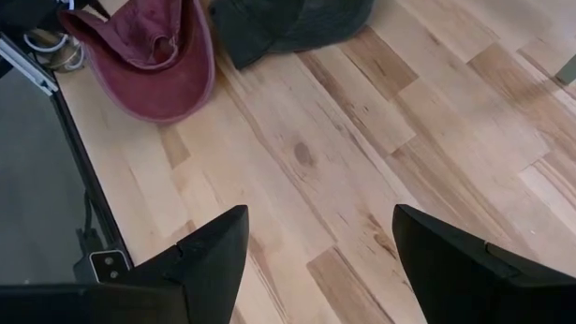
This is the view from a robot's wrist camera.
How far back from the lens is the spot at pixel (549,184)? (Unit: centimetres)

27.1 cm

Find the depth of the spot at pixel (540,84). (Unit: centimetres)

29.1 cm

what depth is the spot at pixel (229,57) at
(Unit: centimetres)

39.0 cm

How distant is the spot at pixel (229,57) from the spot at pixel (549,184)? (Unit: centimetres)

37.2 cm

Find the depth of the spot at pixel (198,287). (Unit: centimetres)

6.4 cm

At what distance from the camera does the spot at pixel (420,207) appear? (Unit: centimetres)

29.8 cm

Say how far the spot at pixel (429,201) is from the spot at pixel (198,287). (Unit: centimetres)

28.3 cm

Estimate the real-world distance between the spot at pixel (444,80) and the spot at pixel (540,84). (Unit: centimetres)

8.9 cm

